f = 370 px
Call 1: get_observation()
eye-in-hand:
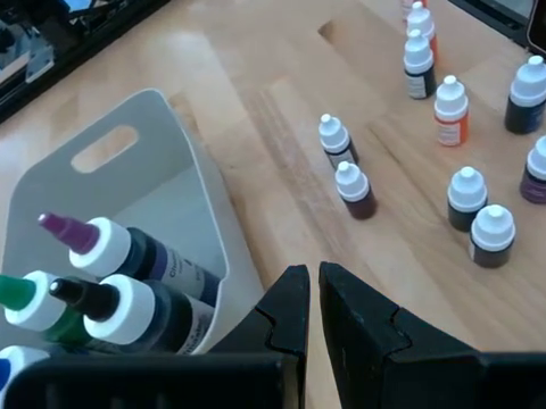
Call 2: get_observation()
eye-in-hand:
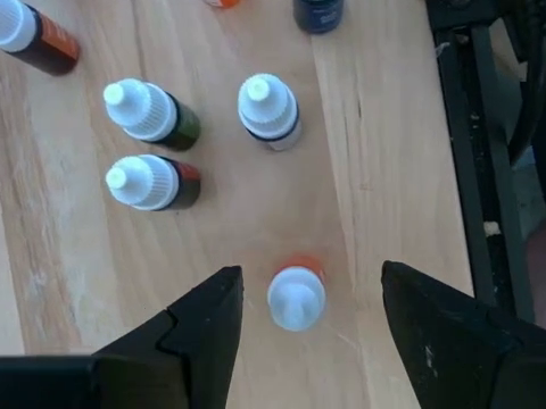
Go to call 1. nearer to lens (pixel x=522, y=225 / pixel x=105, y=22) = pixel x=522, y=225
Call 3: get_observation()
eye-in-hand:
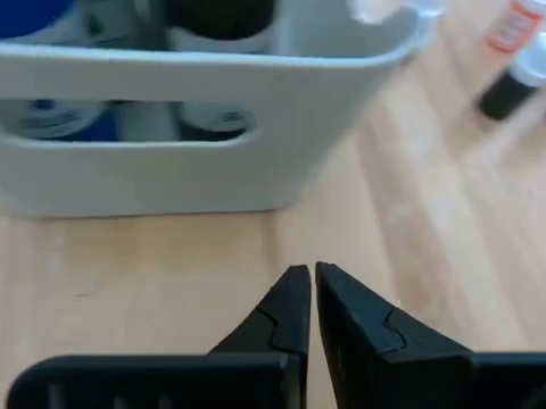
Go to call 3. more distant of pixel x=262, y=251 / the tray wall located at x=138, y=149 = pixel x=262, y=251
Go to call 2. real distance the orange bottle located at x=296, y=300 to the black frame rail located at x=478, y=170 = 8.8 centimetres
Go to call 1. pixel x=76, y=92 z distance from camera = 49.9 centimetres
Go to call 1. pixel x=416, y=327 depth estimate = 6.6 centimetres
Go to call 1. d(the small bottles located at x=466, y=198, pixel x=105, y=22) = 53.9 centimetres
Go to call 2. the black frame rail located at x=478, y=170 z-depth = 13.8 centimetres
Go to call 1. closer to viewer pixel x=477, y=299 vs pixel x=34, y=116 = pixel x=477, y=299
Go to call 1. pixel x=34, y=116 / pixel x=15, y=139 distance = 4.1 centimetres
